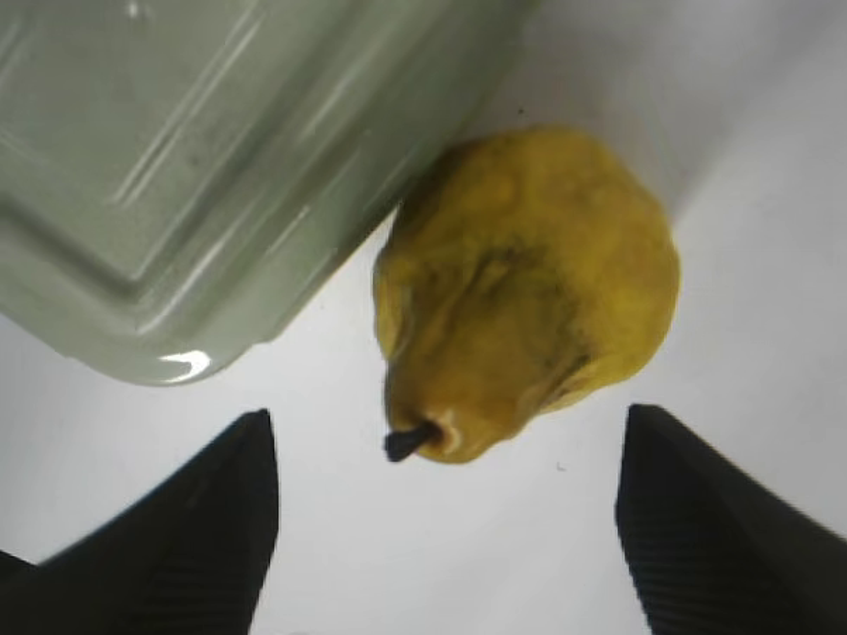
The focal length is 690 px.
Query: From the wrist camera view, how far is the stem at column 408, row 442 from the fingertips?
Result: 0.8 cm
